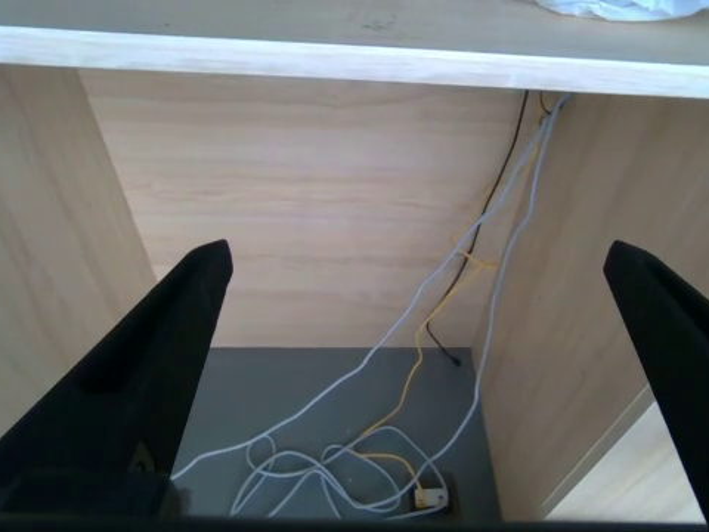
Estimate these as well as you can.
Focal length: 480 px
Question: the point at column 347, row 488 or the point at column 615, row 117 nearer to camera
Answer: That would be the point at column 615, row 117.

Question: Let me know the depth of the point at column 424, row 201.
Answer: Roughly 0.961 metres from the viewpoint.

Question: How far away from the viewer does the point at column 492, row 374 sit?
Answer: Around 1.101 metres.

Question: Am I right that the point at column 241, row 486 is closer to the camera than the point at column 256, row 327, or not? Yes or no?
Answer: Yes.

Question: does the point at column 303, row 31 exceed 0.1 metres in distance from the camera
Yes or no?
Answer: Yes.

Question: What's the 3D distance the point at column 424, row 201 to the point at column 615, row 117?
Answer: Around 0.394 metres, point to point.

